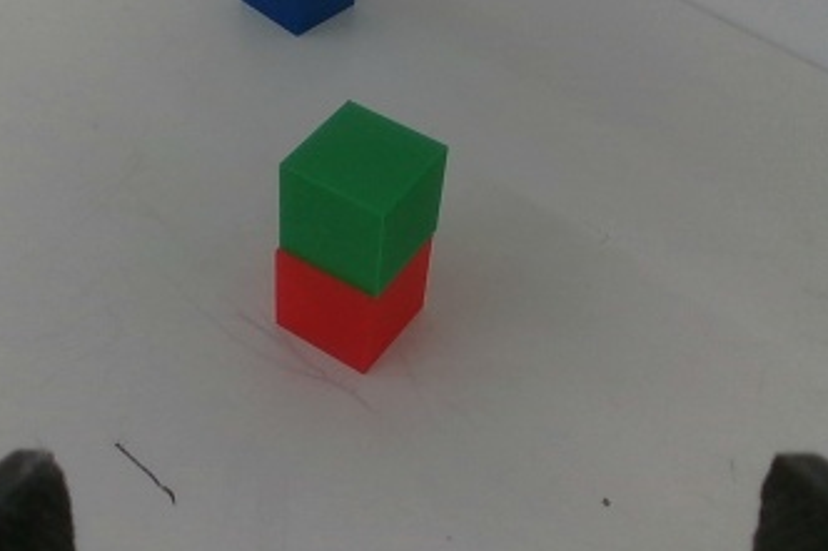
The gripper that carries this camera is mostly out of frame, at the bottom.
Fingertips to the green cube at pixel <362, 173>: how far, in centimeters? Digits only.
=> 34
